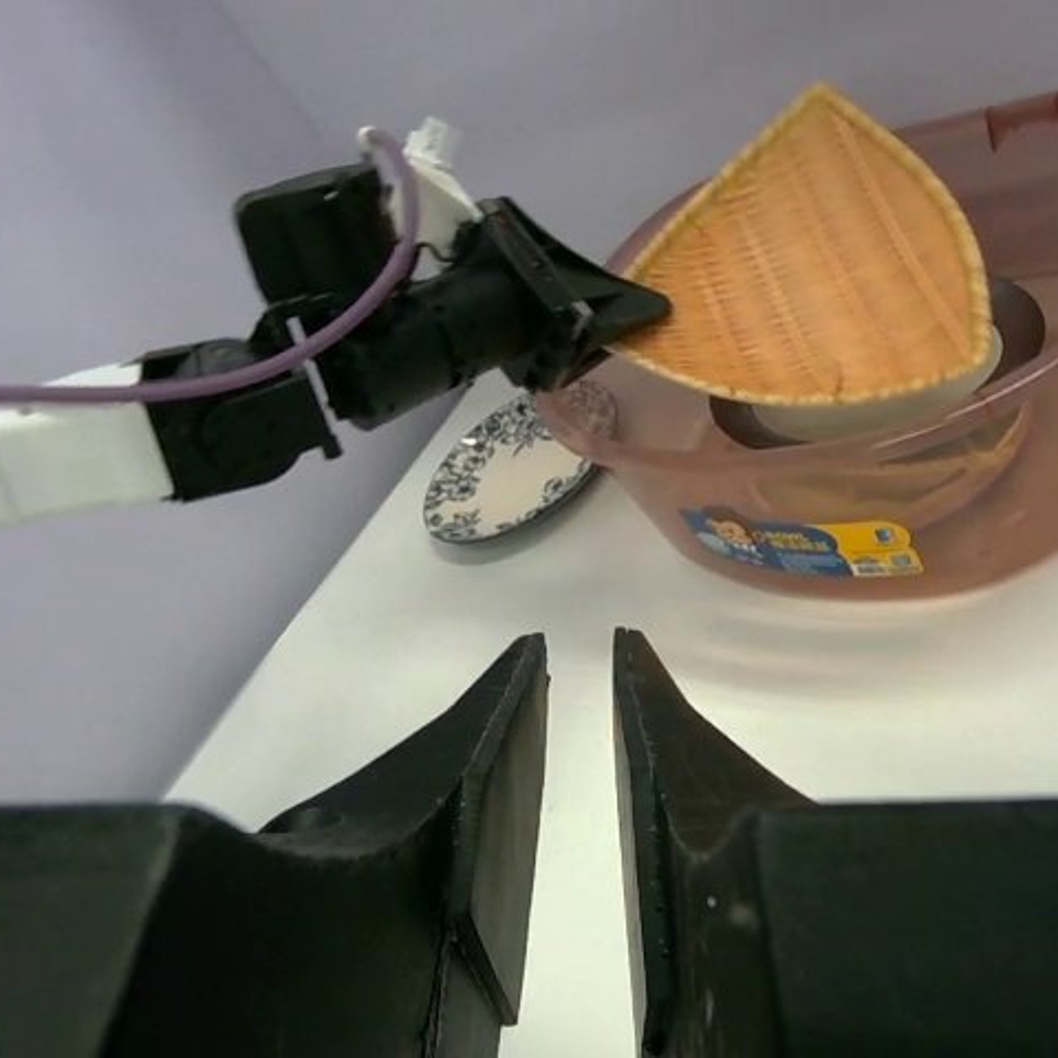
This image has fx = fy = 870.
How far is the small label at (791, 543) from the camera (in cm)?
54.2
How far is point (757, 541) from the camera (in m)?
0.520
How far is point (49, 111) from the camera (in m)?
0.757
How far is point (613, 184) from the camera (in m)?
0.832
